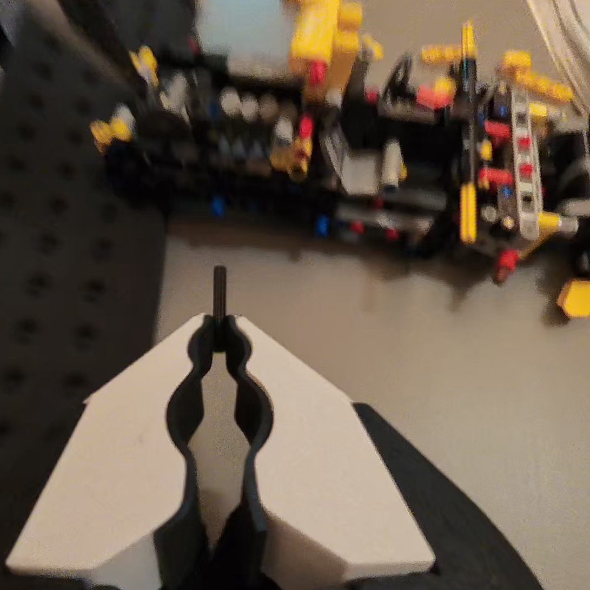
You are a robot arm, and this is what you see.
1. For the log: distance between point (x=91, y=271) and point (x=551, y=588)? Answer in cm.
Best guess: 21.5 cm.
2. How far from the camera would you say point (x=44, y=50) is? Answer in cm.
Estimated at 24.6 cm.
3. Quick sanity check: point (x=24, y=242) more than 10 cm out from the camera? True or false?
true
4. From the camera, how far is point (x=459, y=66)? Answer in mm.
Somewhere near 228 mm.
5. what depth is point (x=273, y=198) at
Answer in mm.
210 mm or so.
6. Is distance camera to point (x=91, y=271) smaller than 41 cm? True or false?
true
